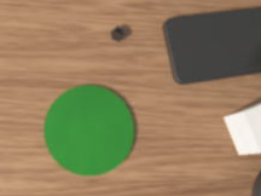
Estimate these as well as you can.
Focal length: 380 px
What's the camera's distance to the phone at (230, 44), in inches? 16.8 in.
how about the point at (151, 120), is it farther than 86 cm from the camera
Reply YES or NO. NO.
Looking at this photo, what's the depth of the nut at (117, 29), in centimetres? 39.8 cm.
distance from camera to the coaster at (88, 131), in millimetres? 369 mm.
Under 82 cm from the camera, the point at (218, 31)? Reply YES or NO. YES.
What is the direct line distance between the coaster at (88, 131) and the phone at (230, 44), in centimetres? 18.0 cm.
